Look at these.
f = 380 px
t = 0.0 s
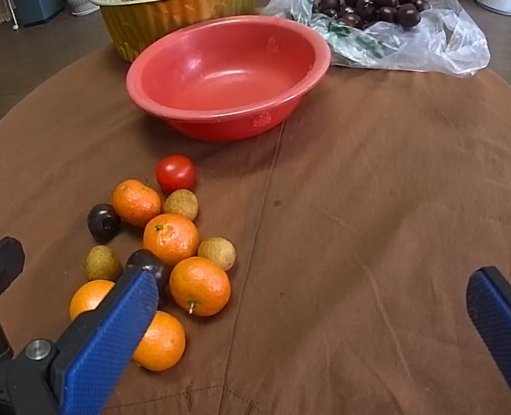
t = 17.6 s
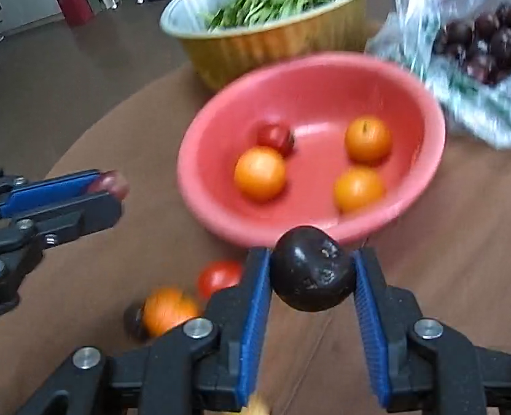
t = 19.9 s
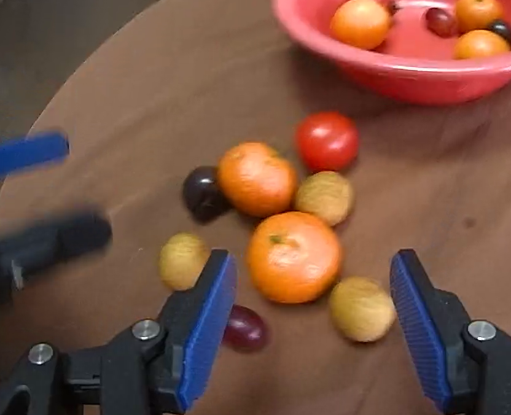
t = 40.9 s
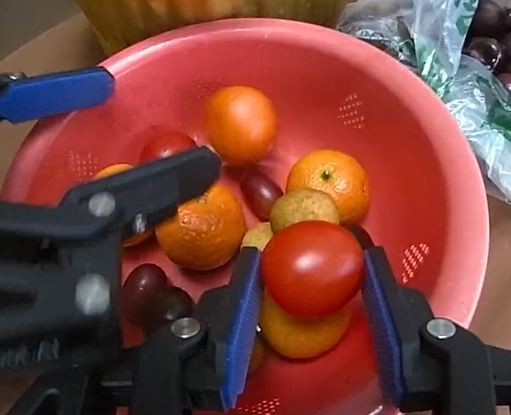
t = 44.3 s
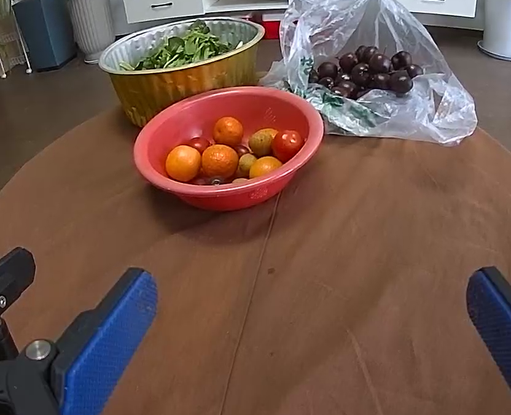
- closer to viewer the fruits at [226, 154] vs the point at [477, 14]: The fruits at [226, 154].
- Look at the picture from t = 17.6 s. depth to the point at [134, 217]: 0.34 m.
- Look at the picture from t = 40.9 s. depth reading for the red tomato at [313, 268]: 0.11 m.
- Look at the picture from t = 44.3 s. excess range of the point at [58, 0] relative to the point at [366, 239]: 1.64 m.
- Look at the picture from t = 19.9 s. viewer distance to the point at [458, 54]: 0.18 m.
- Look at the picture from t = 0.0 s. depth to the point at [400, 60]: 0.34 m.
